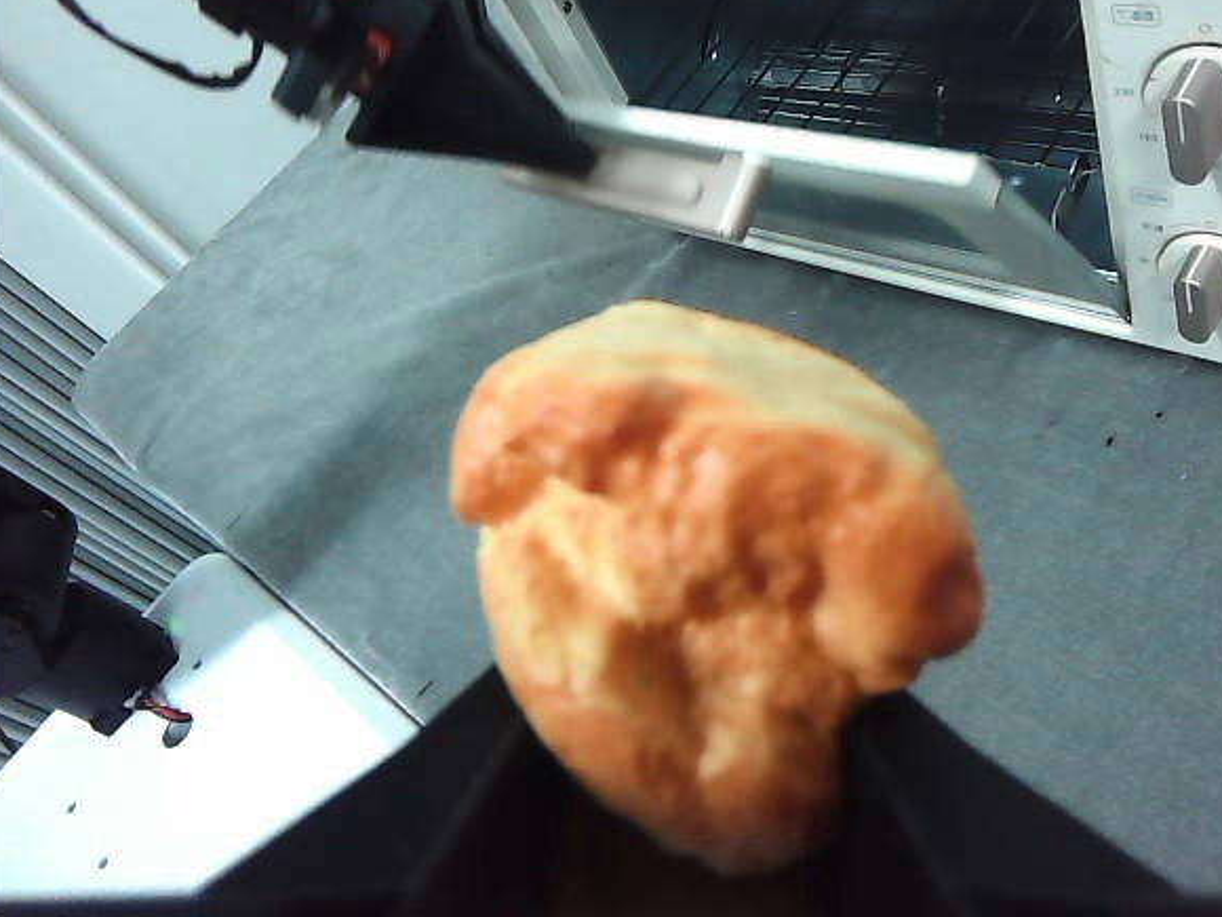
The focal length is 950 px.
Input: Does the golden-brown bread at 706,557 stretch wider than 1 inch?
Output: Yep.
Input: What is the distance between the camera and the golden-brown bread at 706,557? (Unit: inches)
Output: 3.1 inches.
